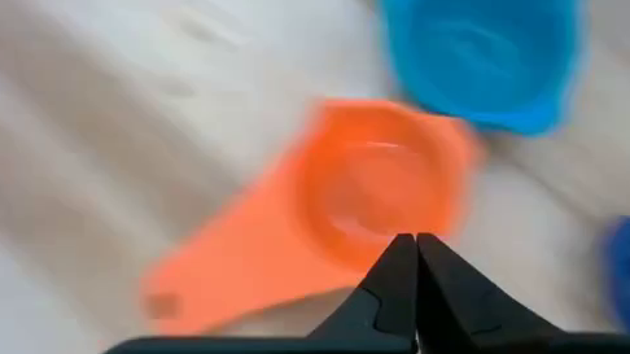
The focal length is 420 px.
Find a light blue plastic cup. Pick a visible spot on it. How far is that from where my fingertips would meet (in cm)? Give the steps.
Where the fingertips would meet: pixel (412, 250), depth ≈ 10.9 cm
Light blue plastic cup: pixel (482, 34), depth ≈ 16.0 cm
Forward = object depth - fingertip depth = 16.0 - 10.9 = 5.1 cm
Right of the fingertips ≈ 3.2 cm
Down from the fingertips ≈ -7.3 cm
Total distance = sqrt(forward^2 + right^2 + down^2) = sqrt(5.1^2 + 3.2^2 + (-7.3)^2) = 9.5 cm
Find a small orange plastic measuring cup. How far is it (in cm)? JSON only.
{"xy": [340, 205], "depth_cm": 15.0}
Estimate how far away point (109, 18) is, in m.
0.185
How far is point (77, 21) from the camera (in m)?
0.186
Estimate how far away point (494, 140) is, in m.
0.170
